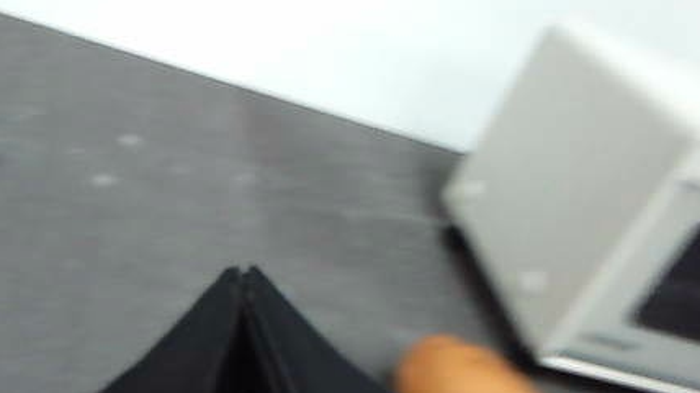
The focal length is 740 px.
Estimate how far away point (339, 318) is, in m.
0.495
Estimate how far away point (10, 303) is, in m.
0.397
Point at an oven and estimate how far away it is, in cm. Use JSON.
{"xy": [614, 208], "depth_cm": 46.2}
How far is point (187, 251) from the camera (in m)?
0.498
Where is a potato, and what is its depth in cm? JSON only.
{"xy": [473, 388], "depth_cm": 39.8}
